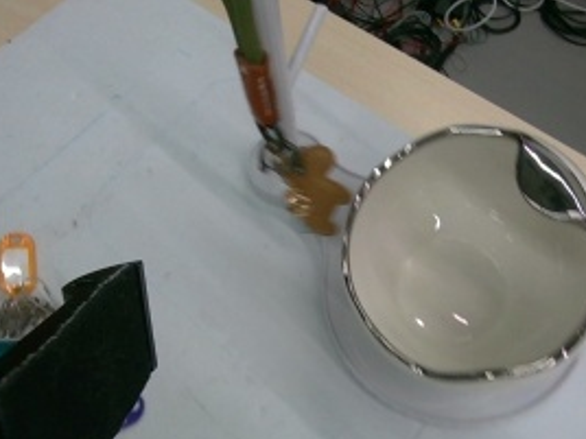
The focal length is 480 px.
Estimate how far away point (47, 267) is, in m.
0.332
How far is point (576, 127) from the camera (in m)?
1.123
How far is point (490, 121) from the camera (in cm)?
37.8
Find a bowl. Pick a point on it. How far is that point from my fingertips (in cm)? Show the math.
Where the fingertips would meet: at (363, 287), depth ≈ 11.2 cm
Bowl: at (466, 291), depth ≈ 29.8 cm
Forward = object depth − fingertip depth = 29.8 − 11.2 = 18.6 cm
Right of the fingertips ≈ 8.0 cm
Down from the fingertips ≈ 1.4 cm
Distance = √(forward² + right² + down²) = √(18.6² + 8.0² + 1.4²) = 20.3 cm
